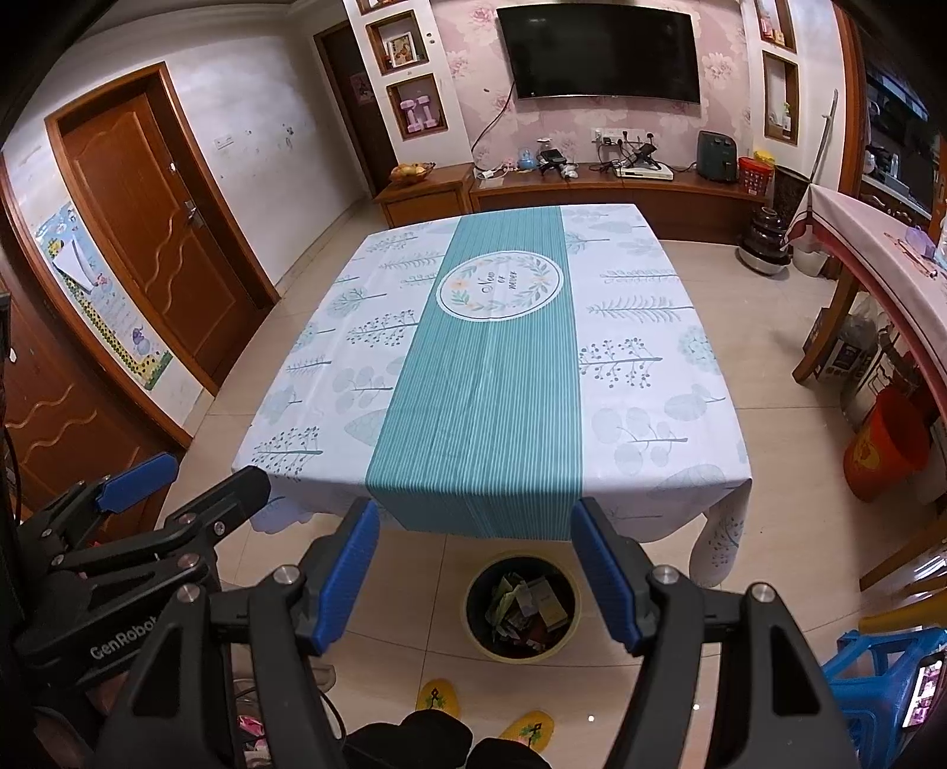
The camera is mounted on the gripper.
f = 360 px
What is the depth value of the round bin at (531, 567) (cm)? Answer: About 72.4 cm.
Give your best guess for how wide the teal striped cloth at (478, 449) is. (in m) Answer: Something like 0.222 m.
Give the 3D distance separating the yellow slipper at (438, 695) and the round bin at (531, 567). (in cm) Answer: ~41.3 cm
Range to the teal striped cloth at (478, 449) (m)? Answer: Close to 0.374 m.
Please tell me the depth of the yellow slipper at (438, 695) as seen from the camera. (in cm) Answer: It's roughly 67.2 cm from the lens.
